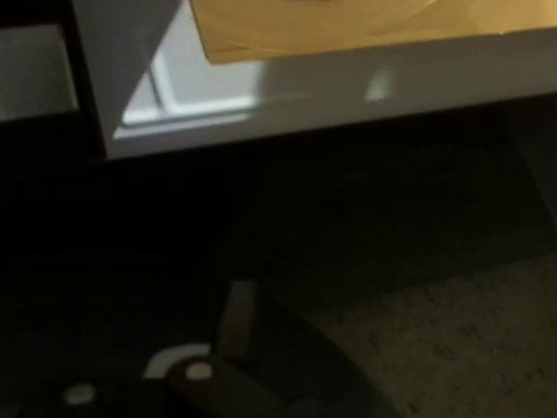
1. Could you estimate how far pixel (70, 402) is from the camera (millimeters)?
approximately 104 millimeters
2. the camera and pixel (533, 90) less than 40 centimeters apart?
yes
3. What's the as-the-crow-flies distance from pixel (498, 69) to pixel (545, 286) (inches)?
approximately 15.8 inches
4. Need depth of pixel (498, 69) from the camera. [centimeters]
approximately 22.9 centimeters
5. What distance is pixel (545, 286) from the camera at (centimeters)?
approximately 57.8 centimeters
